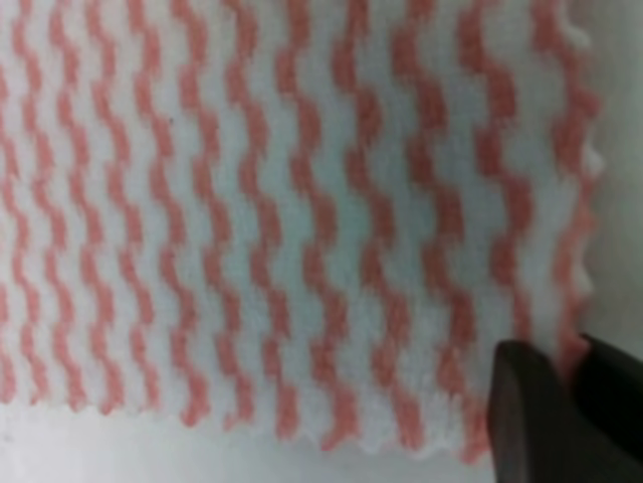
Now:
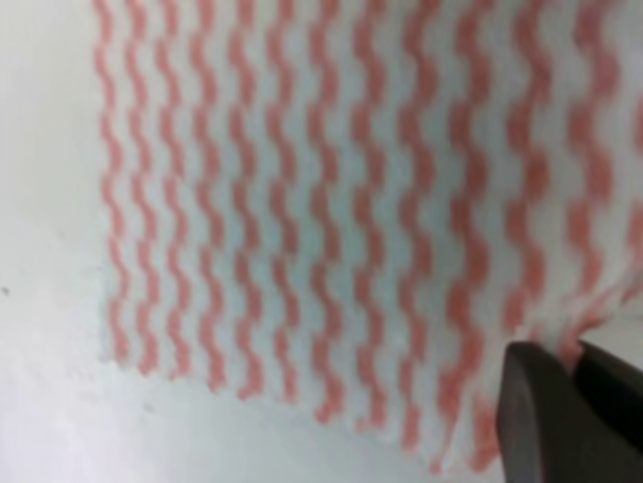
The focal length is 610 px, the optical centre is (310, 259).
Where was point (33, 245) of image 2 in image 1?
out of view
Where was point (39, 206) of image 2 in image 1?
out of view
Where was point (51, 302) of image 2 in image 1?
out of view
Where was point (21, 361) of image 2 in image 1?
out of view
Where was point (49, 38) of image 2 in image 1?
out of view
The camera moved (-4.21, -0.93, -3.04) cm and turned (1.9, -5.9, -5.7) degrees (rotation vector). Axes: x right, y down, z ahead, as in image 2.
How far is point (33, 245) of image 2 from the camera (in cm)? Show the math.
Match in image 1: out of view, so can't triangulate
Depth: about 25.7 cm
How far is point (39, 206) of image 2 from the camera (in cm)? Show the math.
Match in image 1: out of view, so can't triangulate
Depth: about 25.2 cm
